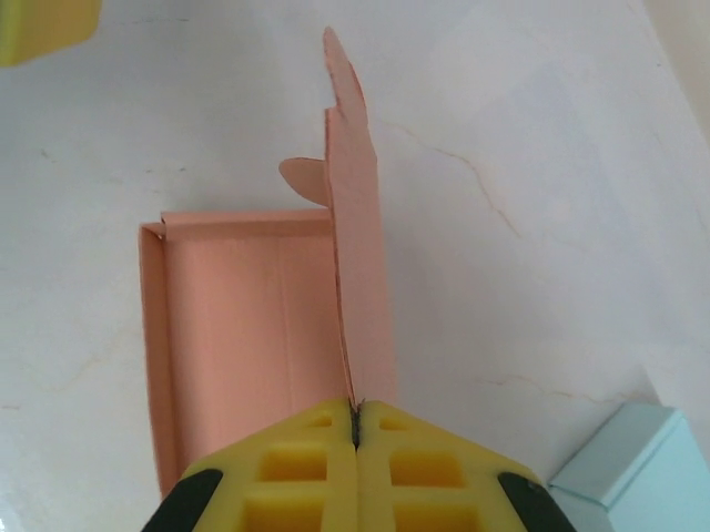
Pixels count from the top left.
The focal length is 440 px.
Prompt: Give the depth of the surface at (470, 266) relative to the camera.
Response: The camera is 302 mm from the surface at (470, 266).

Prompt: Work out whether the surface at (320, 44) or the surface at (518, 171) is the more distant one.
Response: I think the surface at (518, 171).

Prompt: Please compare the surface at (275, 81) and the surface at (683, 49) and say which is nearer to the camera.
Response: The closer one is the surface at (275, 81).

